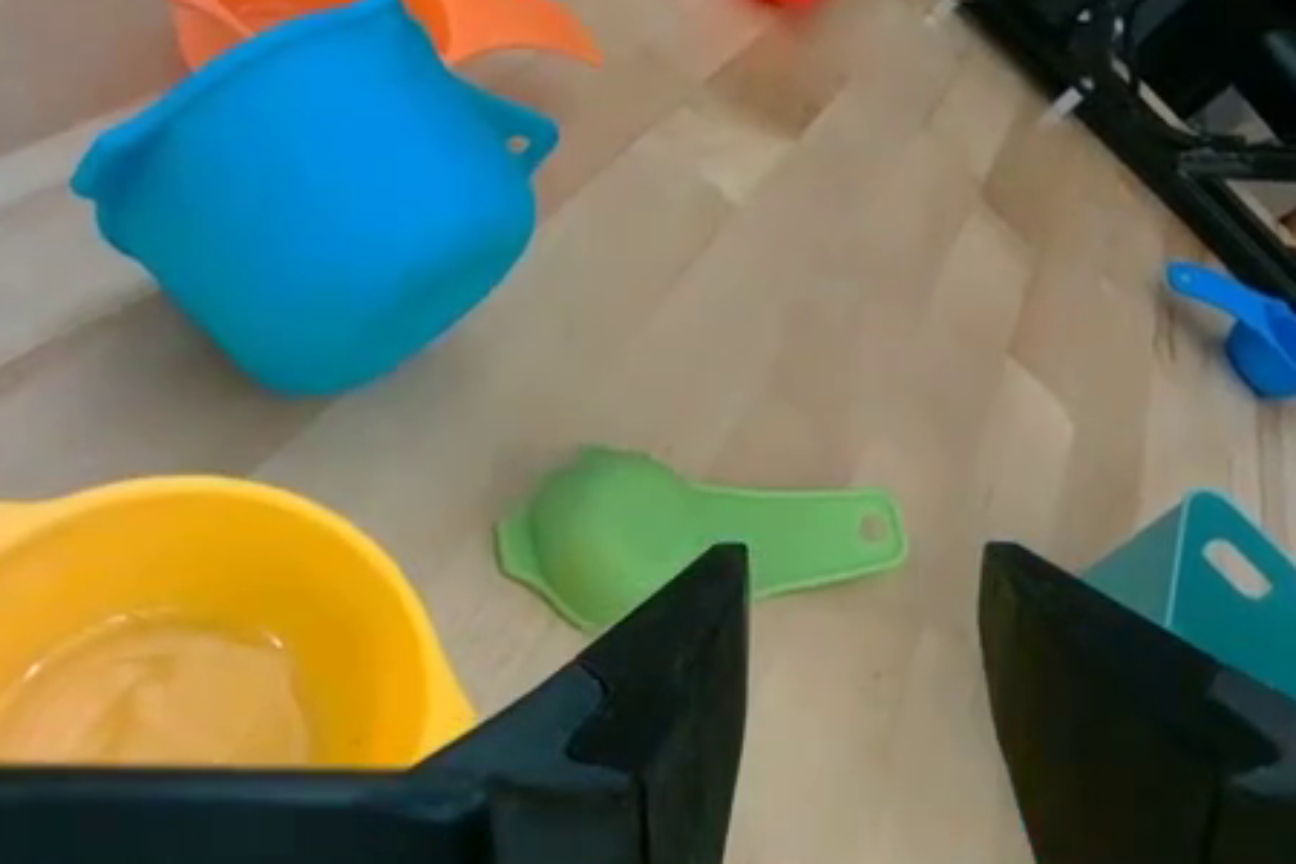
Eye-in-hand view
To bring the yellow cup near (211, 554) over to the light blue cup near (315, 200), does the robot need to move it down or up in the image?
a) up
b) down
a
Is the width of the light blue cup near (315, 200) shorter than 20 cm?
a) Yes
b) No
a
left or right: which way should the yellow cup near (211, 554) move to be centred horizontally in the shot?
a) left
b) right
b
